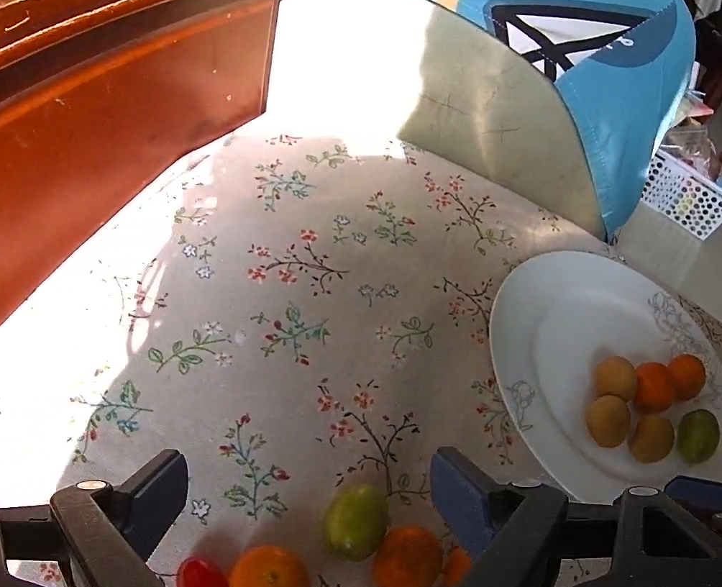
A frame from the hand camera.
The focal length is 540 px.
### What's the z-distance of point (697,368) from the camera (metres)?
Approx. 0.300 m

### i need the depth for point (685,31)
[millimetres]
Approx. 296 mm

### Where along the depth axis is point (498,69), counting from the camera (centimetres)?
Approx. 36.6 cm

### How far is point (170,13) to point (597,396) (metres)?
Approx. 0.346 m

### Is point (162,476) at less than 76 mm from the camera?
No

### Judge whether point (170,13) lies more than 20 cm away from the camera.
Yes

